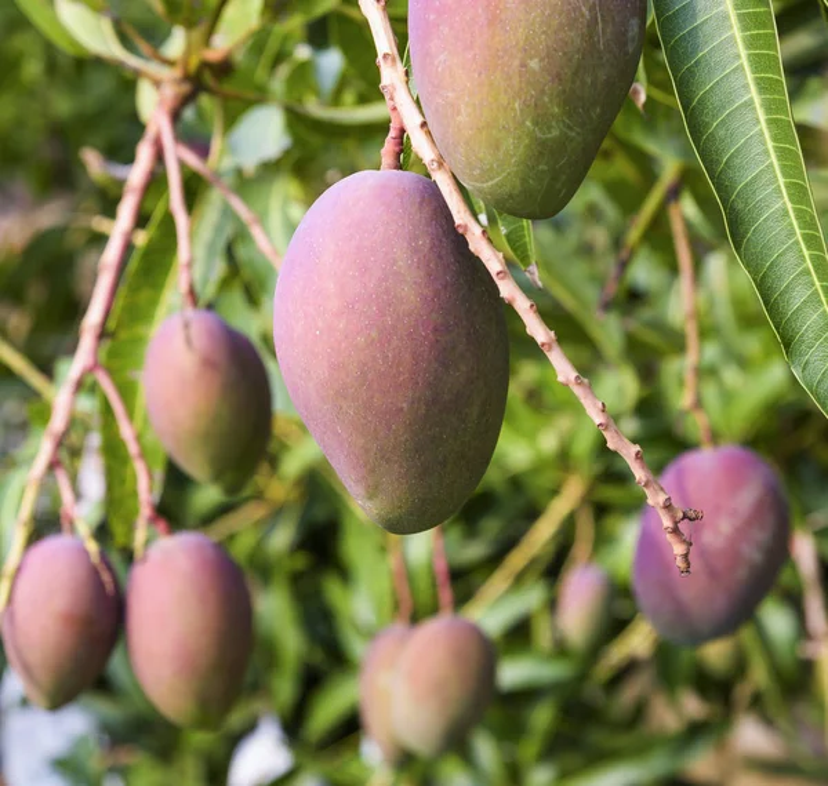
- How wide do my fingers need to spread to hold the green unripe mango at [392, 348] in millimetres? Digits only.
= 74
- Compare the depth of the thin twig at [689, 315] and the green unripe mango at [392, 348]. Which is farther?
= thin twig
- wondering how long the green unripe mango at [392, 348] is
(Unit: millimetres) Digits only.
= 117
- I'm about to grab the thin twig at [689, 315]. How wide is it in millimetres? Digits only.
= 5
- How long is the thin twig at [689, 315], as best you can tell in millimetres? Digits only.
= 122
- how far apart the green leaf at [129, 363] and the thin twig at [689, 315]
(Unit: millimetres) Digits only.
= 267
